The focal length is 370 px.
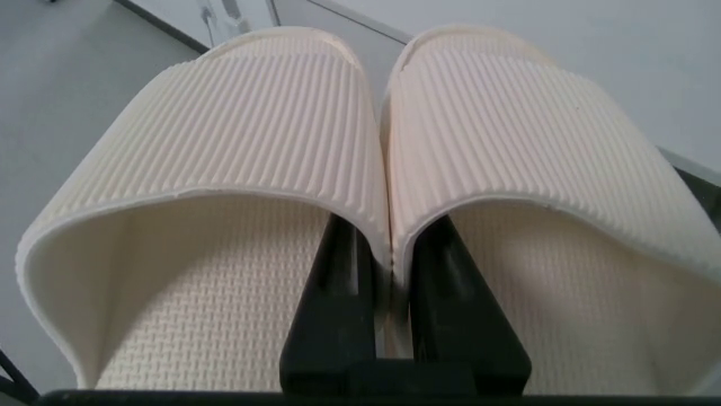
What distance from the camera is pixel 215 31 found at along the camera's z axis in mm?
432

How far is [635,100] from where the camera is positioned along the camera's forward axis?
30.1 centimetres

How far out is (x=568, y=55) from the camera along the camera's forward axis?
0.335 metres

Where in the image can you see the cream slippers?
[259, 134]

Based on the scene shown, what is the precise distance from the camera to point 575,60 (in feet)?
1.087
